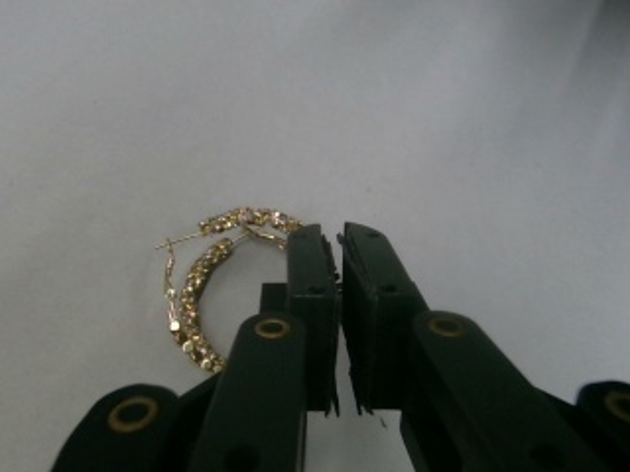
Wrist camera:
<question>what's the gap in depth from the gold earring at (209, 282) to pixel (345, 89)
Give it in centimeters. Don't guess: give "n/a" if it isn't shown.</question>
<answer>3.5</answer>
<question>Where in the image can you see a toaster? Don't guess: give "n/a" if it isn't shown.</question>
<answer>n/a</answer>
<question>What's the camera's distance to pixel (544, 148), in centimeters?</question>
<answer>15.4</answer>
